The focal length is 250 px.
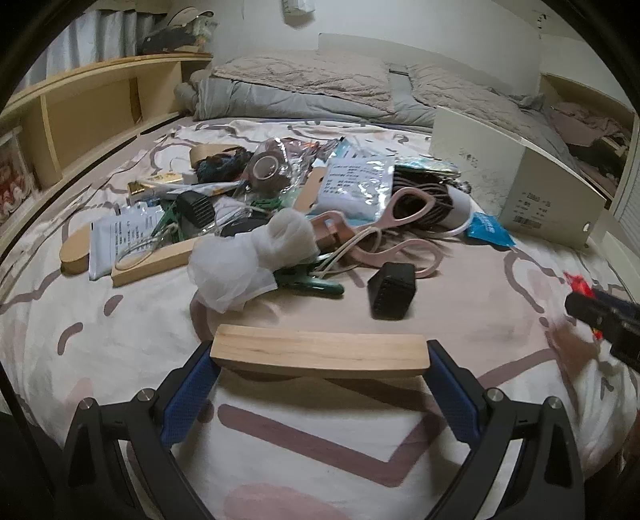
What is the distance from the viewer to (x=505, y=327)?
0.138m

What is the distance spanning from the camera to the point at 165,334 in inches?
4.96

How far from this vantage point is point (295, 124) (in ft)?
1.630

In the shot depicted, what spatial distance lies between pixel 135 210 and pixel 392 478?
29.1 cm

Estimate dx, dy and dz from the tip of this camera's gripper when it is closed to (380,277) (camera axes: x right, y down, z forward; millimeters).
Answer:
(39, -33, 20)

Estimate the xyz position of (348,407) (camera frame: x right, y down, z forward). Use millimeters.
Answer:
(14, 64, 105)

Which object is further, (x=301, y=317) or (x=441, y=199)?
(x=441, y=199)

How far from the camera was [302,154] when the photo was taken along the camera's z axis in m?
0.324

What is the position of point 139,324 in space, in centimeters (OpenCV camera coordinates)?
(-11.7, 3.3, 12.7)

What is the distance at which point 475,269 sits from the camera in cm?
18.4

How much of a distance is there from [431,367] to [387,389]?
0.094 ft

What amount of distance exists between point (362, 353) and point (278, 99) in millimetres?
867

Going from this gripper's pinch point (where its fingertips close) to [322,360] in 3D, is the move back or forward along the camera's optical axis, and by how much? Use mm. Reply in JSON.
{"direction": "back", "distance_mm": 36}

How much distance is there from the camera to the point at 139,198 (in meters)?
0.221

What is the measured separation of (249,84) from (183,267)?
0.816 meters

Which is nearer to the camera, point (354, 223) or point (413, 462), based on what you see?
point (413, 462)

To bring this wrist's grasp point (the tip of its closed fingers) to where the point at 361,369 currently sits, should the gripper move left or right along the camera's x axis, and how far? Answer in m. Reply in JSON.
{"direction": "right", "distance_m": 0.017}

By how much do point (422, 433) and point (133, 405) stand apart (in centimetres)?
12.2

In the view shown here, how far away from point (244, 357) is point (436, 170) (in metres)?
0.230

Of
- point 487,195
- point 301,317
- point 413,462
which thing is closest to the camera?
point 413,462

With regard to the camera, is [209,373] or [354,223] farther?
[354,223]

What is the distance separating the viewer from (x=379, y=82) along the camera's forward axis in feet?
2.290

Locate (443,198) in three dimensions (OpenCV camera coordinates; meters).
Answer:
(0.110, -0.066, 0.188)

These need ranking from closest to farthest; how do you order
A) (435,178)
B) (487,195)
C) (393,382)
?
(393,382) < (435,178) < (487,195)

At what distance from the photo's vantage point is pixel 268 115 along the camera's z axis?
2.303 feet

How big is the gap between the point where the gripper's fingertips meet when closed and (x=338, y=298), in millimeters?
37

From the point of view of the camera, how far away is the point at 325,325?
0.471 feet
